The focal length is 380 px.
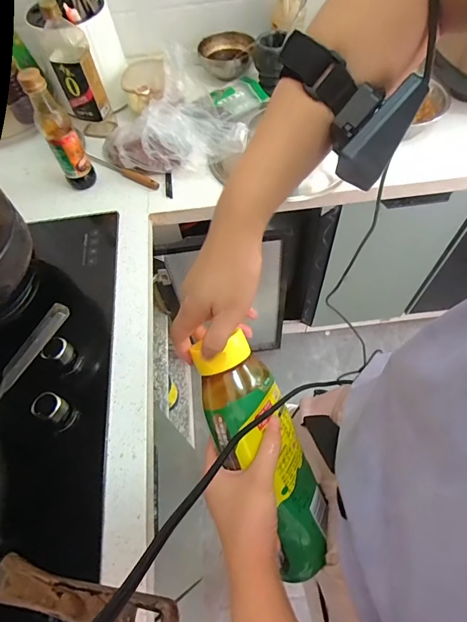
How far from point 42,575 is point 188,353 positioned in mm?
231

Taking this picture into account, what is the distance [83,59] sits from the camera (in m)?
0.789

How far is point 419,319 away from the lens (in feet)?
4.895

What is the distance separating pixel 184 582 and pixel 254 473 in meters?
1.029

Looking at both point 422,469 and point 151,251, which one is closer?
point 422,469

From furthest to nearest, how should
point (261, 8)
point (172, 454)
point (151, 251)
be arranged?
point (172, 454) → point (261, 8) → point (151, 251)

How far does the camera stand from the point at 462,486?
219mm

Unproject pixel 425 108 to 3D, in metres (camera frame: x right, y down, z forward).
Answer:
(0.439, -0.462, 0.857)

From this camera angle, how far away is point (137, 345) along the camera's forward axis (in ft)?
2.157

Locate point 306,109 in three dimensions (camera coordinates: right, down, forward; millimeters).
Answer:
(49, -136, 254)

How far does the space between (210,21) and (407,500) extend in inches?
44.25

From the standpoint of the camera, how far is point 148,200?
82.1 centimetres

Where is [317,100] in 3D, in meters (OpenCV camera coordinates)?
(0.057, -0.142, 0.252)

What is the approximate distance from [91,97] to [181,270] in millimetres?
593

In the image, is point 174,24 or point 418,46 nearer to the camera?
point 418,46

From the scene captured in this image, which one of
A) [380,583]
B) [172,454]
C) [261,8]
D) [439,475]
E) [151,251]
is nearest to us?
[439,475]

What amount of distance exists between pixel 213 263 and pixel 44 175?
2.585 feet

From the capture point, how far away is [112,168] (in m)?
0.878

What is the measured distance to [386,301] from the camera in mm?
1439

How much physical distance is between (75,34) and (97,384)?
80.2 centimetres

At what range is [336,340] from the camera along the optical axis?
1493 millimetres

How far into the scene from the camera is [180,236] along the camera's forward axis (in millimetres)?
953

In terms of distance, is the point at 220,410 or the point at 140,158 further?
the point at 140,158
